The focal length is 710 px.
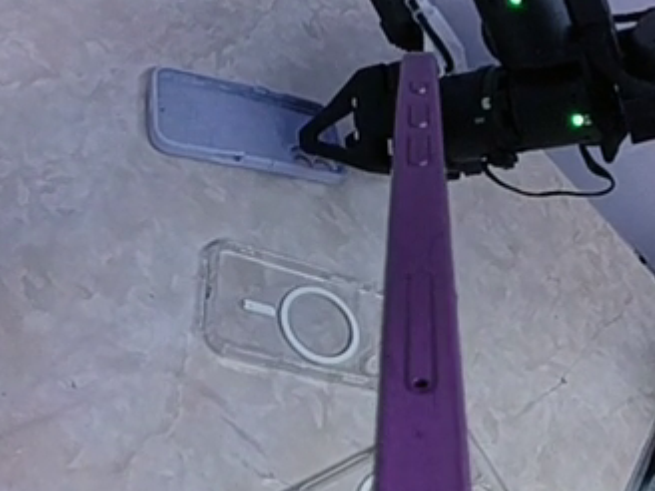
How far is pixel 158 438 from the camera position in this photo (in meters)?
0.347

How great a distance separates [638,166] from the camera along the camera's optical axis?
0.738m

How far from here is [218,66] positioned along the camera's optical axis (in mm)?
530

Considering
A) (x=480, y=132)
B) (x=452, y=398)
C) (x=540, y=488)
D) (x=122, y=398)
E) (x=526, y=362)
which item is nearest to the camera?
(x=452, y=398)

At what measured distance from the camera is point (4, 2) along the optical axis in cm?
45.2

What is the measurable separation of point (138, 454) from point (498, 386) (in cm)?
26.3

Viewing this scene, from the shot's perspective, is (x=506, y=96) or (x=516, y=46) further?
(x=506, y=96)

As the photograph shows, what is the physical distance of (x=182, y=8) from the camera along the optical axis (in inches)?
21.62

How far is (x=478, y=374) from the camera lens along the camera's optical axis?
19.05 inches

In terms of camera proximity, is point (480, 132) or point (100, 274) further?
point (480, 132)

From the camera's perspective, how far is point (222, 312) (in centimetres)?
41.1

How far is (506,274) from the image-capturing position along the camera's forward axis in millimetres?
565

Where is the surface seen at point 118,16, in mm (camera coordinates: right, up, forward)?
(-163, 171, 506)

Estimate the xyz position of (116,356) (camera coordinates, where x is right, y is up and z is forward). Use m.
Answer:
(-0.112, -0.059, 0.361)

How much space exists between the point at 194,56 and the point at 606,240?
442 millimetres

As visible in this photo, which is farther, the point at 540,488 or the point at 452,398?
the point at 540,488

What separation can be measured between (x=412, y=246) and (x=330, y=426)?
1.033 feet

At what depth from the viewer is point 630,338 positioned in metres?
0.605

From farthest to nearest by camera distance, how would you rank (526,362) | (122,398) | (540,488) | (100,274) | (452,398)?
(526,362)
(540,488)
(100,274)
(122,398)
(452,398)

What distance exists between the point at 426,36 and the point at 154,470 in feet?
1.091

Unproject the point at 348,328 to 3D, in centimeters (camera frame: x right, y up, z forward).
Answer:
(1.3, -5.3, 45.1)

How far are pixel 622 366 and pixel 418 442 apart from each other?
557 millimetres

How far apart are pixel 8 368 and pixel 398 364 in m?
0.294
